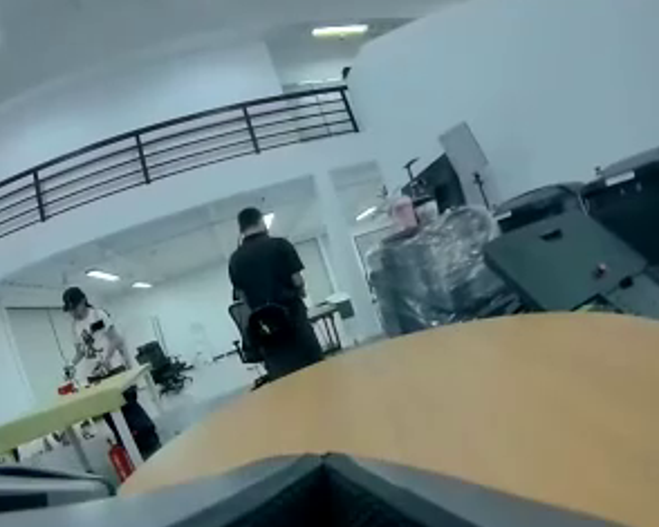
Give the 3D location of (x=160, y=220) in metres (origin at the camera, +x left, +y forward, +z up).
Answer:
(2.180, 4.110, 0.578)

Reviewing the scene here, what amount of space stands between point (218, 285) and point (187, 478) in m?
6.547

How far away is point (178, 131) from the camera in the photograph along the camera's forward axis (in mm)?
4258

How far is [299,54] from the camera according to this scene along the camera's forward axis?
17.862 ft

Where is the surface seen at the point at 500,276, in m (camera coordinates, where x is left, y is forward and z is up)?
(-0.498, 0.925, -0.033)

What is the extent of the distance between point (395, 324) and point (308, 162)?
337.8cm

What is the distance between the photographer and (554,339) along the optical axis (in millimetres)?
570

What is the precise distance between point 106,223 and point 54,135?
65.18 inches

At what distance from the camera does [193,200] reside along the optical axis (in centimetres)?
415.1

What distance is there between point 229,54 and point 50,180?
122.88 inches

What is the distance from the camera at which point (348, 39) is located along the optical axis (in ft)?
18.463

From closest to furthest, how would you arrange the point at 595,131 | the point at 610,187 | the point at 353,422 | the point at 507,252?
the point at 353,422, the point at 507,252, the point at 610,187, the point at 595,131

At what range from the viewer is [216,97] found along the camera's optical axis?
4500 millimetres

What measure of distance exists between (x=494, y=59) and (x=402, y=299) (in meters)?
2.103

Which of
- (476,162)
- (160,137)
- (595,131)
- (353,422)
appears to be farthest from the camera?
(160,137)

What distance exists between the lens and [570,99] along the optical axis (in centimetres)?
186.1

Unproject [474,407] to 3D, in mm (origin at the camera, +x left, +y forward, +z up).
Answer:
(-210, 441, -204)

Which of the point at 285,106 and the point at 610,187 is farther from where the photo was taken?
the point at 285,106

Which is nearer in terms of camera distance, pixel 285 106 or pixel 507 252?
pixel 507 252

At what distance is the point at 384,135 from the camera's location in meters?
4.180

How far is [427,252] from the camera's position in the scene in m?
1.447

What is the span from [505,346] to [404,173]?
358.3cm

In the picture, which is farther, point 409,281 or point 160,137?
point 160,137
